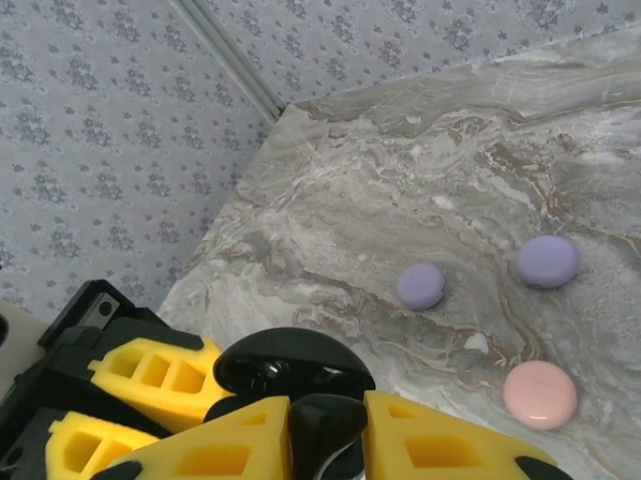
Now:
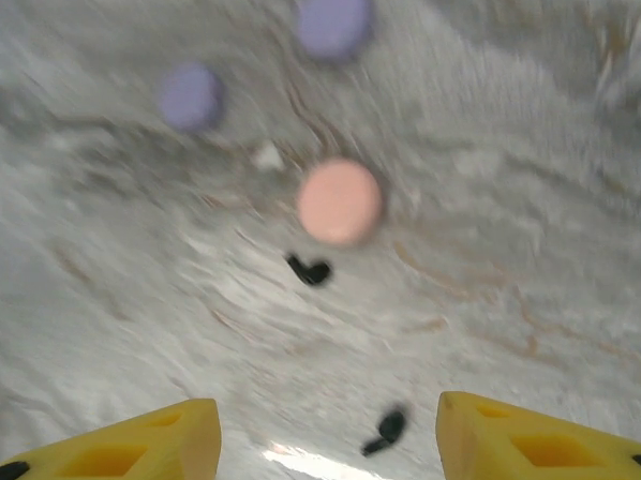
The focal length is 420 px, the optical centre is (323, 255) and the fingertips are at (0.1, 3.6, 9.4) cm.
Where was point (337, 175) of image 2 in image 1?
[541, 372]
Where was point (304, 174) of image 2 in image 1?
[508, 363]
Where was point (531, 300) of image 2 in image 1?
out of view
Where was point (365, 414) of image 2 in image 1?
out of view
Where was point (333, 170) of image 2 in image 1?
[538, 368]
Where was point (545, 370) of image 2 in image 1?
out of view
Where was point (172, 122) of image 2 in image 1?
[401, 297]
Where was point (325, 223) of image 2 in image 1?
[524, 405]
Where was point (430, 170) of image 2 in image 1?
[623, 390]
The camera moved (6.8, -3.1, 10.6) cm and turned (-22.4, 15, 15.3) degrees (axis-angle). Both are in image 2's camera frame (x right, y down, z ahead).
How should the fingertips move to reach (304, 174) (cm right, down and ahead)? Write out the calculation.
Same point in image 1: (508, 363)
Lens distortion: small
Without the rotation = (508, 363) rotated by (22.4, -15, -15.3) degrees = (386, 161)
Disparity in x = 386 − 304 = 82 px
Pixels from centre = 386 − 323 = 63 px
Depth = (focal length × move right − pixels from centre × move ahead) / disparity = (420 × 6.8 − 63 × 10.6) / 82 = (2856 − 667.8) / 82 = 2188.2 / 82 = 26.7 cm
Right of the camera = (x − centre x) × depth / focal length = (304 − 323) × 26.7 / 420 = -1.2 cm
Down from the camera = (y − centre y) × depth / focal length = (174 − 255) × 26.7 / 420 = -5.1 cm
From the fingertips = (right, down, depth) − fingertips = (-1.2, -5.1, 26.7) − (0.1, 3.6, 9.4) = (-1.3, -8.7, 17.3) cm
Is that point where the fingertips would close? no
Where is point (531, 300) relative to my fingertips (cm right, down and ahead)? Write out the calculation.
Same point in image 1: out of view, so can't triangulate
Estimated depth ≈ 20.5 cm
Right of the camera = (x − centre x) × depth / focal length = (531 − 323) × 20.5 / 420 = 10.2 cm
Down from the camera = (y − centre y) × depth / focal length = (300 − 255) × 20.5 / 420 = 2.2 cm
From the fingertips = (right, down, depth) − fingertips = (10.2, 2.2, 20.5) − (0.1, 3.6, 9.4) = (10.1, -1.4, 11.1) cm
Is that point where the fingertips would close? no
